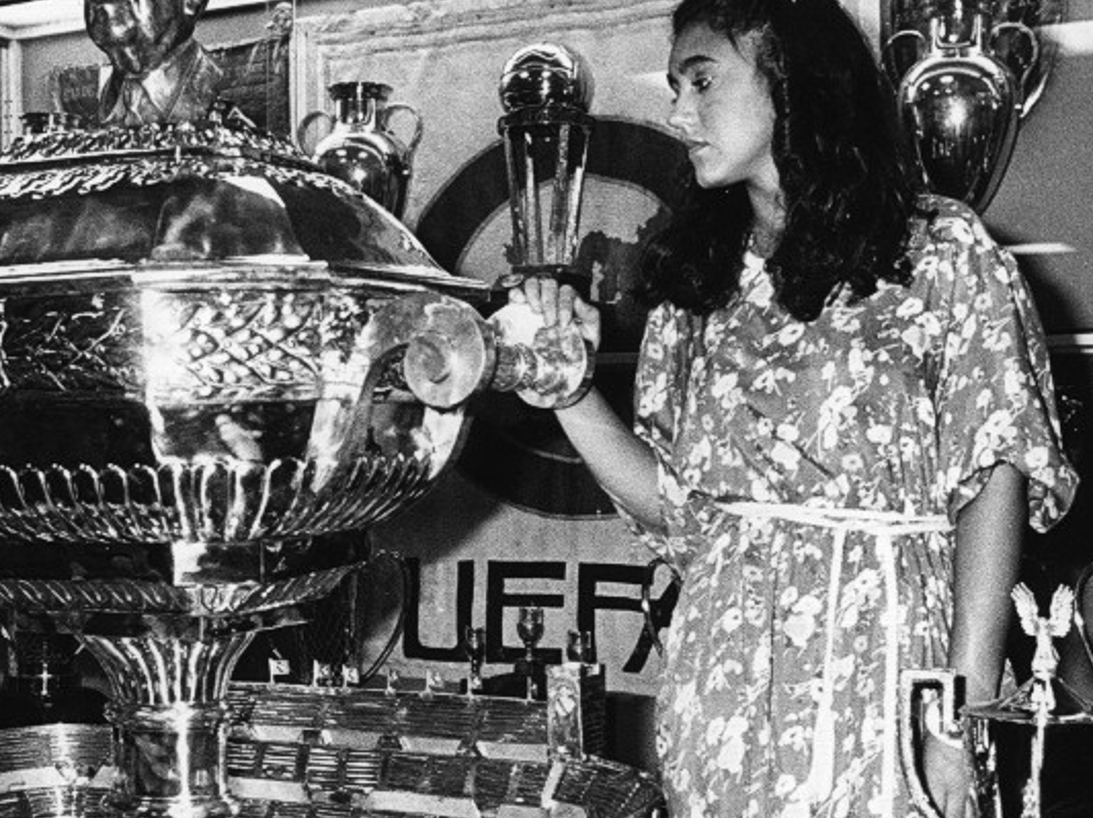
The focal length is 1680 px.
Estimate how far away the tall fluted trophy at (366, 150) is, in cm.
256.2
